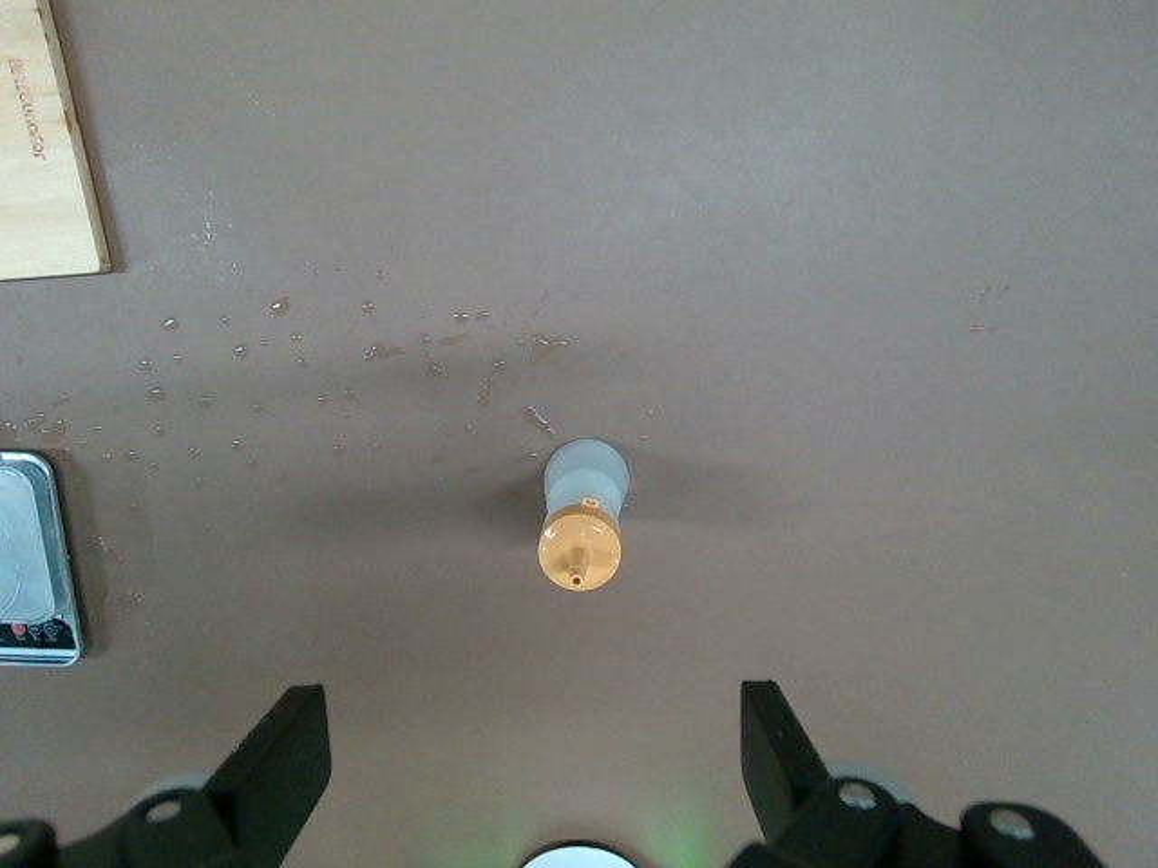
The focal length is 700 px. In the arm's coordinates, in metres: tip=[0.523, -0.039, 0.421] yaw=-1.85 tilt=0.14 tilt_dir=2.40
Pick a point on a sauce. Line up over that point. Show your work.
Sauce: at (583, 514)
Spot straight below the gripper: (597, 384)
Offset right in the picture ≈ -0.004 m
Offset up in the picture ≈ -0.057 m
Picture right, in the arm's axes = (cos(yaw), sin(yaw)) = (cos(-1.85), sin(-1.85)) = (-0.276, -0.961)
Picture up, in the arm's axes = (-sin(yaw), cos(yaw)) = (0.961, -0.276)
Move = offset right × picture right + offset up × picture up = -0.004 × (-0.276, -0.961) + (-0.057) × (0.961, -0.276) = (-0.054, 0.020) m
Goal = tip + move = (0.523, -0.039) + (-0.054, 0.020) = (0.469, -0.019) m
Distance to move = √((-0.054)² + 0.020²) = 0.058 m
Lined up already (within 0.02 m)? 0.058 ≥ 0.02, so no
